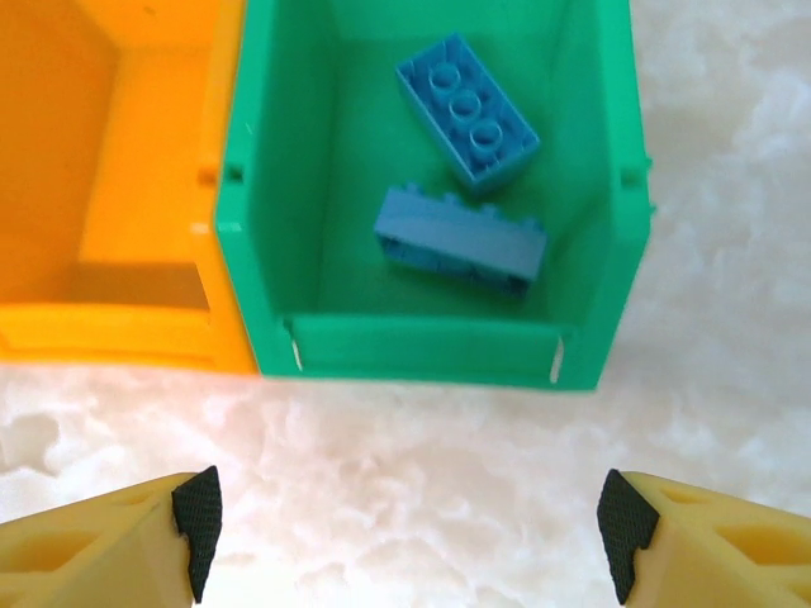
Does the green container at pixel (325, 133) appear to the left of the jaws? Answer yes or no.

yes

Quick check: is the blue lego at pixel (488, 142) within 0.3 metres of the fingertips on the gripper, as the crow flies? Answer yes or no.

yes

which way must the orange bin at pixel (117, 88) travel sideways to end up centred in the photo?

right

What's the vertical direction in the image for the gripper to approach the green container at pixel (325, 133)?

up

